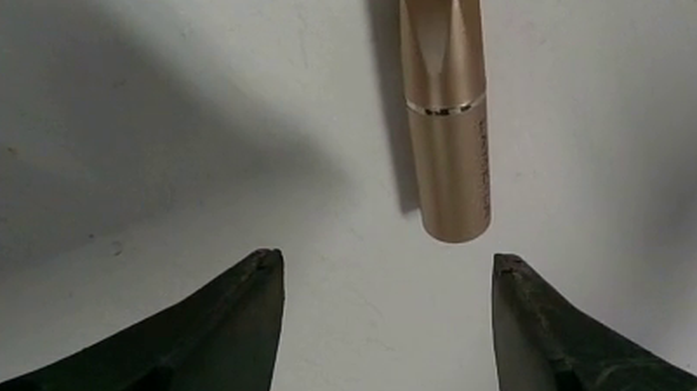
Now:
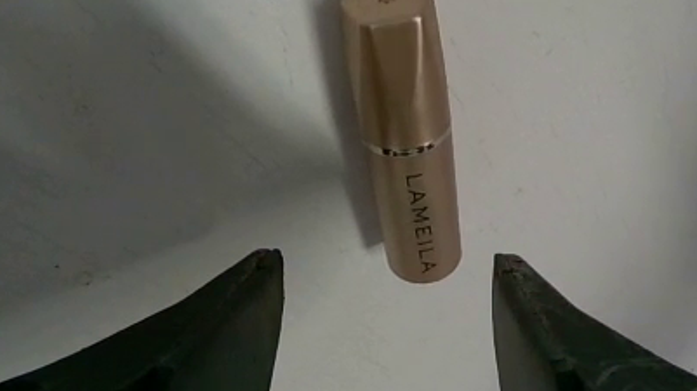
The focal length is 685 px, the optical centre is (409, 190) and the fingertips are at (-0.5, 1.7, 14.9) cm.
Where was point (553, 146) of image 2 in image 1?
[548, 133]
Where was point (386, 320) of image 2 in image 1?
[395, 300]
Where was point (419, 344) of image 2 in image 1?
[429, 326]
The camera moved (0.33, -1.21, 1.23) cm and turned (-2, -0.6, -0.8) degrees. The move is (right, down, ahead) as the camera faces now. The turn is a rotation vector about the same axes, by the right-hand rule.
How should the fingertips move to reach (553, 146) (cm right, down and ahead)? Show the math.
Match in image 1: (548, 133)
Lens distortion: small
Without the rotation = (548, 133) rotated by (2, 0.6, 0.8) degrees = (557, 111)
Disparity in y = 111 - 146 = -35 px
Pixels from centre = 111 - 190 = -79 px
Depth = (focal length * move down - pixels from centre * move ahead) / disparity = (685 * (-1.21) - (-79) * 1.23) / (-35) = (-828.85 - (-97.17)) / (-35) = -731.68 / (-35) = 20.9 cm
Right of the camera = (x - centre x) * depth / focal length = (553 - 409) * 20.9 / 685 = 4.4 cm
Down from the camera = (y - centre y) * depth / focal length = (146 - 190) * 20.9 / 685 = -1.3 cm
Offset = (right, down, depth) - fingertips = (4.4, -1.3, 20.9) - (-0.5, 1.7, 14.9) = (4.9, -3.0, 6.0) cm
Between the fingers? no
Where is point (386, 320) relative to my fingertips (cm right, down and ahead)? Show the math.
Match in image 1: (395, 300)
Lens distortion: small
Without the rotation = (395, 300) rotated by (2, 0.6, 0.8) degrees = (401, 275)
Disparity in y = 275 - 320 = -45 px
Pixels from centre = 275 - 190 = 85 px
Depth = (focal length * move down - pixels from centre * move ahead) / disparity = (685 * (-1.21) - 85 * 1.23) / (-45) = (-828.85 - 104.55) / (-45) = -933.4 / (-45) = 20.7 cm
Right of the camera = (x - centre x) * depth / focal length = (386 - 409) * 20.7 / 685 = -0.7 cm
Down from the camera = (y - centre y) * depth / focal length = (320 - 190) * 20.7 / 685 = 3.9 cm
Offset = (right, down, depth) - fingertips = (-0.7, 3.9, 20.7) - (-0.5, 1.7, 14.9) = (-0.2, 2.2, 5.8) cm
Between the fingers? no
